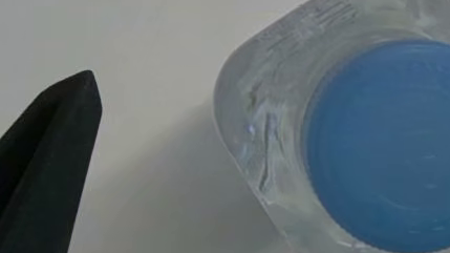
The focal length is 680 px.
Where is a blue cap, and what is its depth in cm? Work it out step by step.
Location: (411, 132)
Opposite edges: (392, 42), (434, 251)
Apparent size = sqrt((434 - 392)^2 + (251 - 42)^2) = 213 px
Actual size ≈ 3.1 cm
Distance = focal length * actual size / apparent size = 680 * 3.1 / 213 = 9.9 cm
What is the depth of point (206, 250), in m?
0.272
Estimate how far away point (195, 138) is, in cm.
27.0
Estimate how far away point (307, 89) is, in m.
0.110
